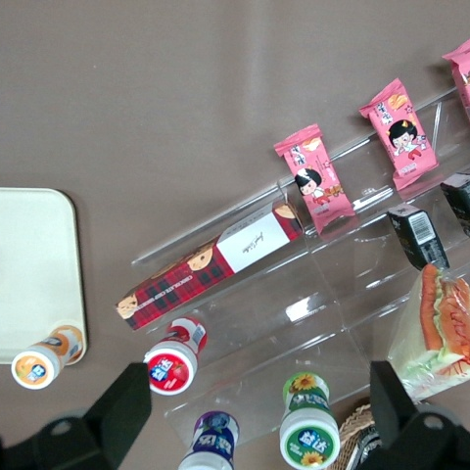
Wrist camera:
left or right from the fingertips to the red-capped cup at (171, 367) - left
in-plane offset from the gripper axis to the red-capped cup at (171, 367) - left by 112 mm, down by 114 mm
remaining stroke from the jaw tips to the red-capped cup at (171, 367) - 223 mm
